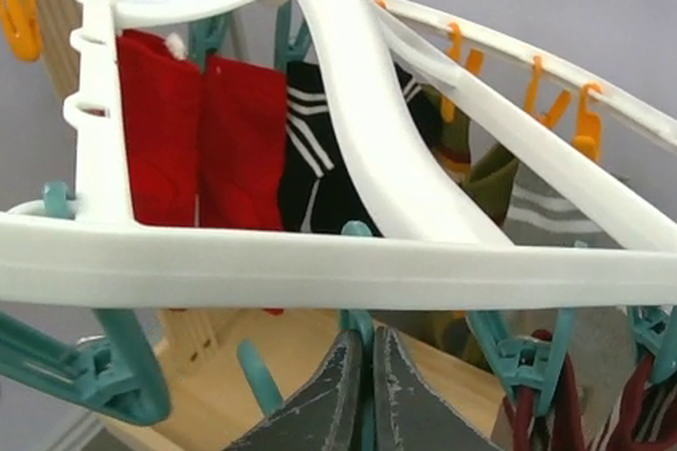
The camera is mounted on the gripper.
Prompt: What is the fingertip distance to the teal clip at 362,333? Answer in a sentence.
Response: The gap between the jaw tips and the teal clip at 362,333 is about 1.2 cm.

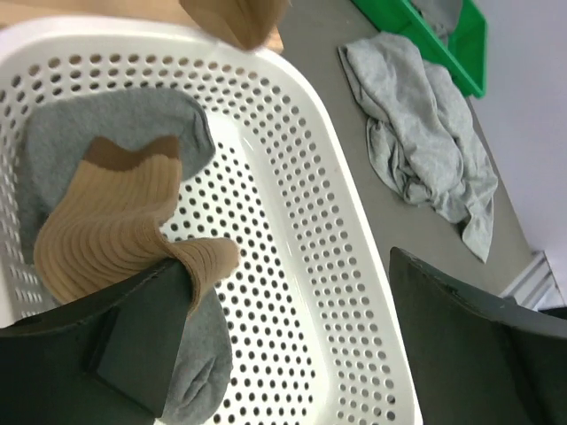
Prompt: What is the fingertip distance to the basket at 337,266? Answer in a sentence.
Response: The gap between the jaw tips and the basket at 337,266 is about 16.2 cm.

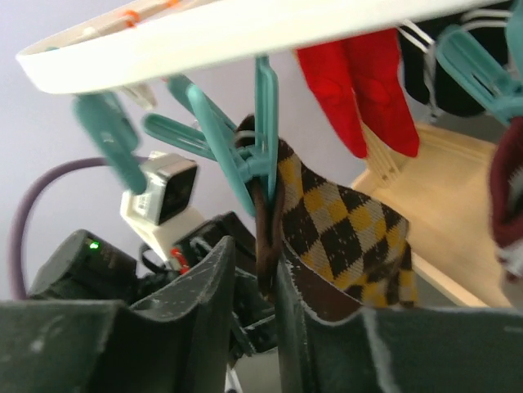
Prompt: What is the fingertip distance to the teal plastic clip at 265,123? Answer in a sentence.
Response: The gap between the jaw tips and the teal plastic clip at 265,123 is about 5.5 cm.

